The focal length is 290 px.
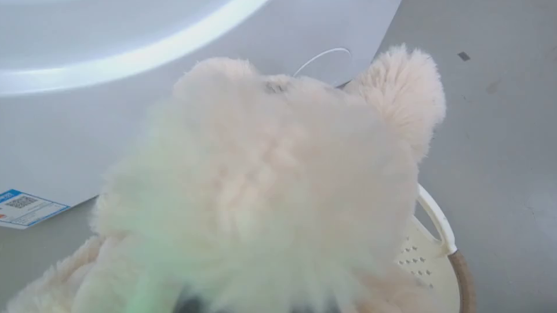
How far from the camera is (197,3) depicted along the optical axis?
24.4 centimetres

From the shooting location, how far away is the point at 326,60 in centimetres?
39.5

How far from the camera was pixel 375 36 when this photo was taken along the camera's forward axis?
0.404 meters

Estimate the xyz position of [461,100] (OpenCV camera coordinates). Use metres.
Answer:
(0.334, -0.103, 0.527)

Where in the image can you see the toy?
[265, 185]

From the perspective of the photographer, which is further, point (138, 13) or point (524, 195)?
point (524, 195)

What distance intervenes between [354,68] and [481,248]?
33.0 centimetres

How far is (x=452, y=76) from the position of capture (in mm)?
545

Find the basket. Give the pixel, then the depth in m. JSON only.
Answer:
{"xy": [439, 243], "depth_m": 0.286}

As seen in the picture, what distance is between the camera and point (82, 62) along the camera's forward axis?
233 millimetres

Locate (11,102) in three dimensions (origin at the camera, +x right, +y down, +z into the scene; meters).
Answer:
(-0.219, -0.044, 0.214)

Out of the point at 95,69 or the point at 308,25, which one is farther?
the point at 308,25

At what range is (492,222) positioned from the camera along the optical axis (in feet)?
1.463

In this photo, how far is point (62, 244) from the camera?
420 millimetres

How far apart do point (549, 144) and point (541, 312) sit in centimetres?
27.5

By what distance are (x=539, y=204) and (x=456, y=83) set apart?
0.241 meters

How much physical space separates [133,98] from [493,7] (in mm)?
759

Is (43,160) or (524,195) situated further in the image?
(524,195)

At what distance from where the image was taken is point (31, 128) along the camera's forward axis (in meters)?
0.247
